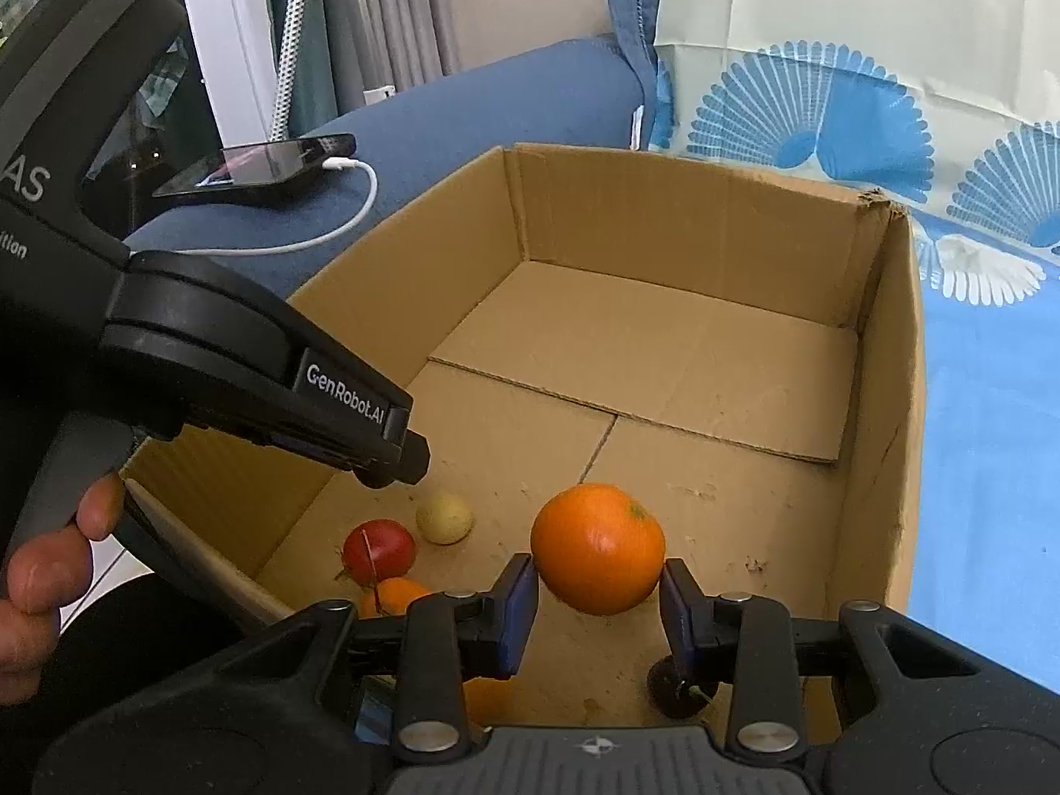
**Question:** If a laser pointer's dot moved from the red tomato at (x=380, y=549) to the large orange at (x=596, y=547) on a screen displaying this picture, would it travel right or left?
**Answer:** right

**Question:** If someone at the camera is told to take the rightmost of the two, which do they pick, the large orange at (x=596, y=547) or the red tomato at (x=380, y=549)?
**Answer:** the large orange

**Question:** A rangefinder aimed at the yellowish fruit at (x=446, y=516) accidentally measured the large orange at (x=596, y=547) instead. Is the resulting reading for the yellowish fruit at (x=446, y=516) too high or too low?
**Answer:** too low

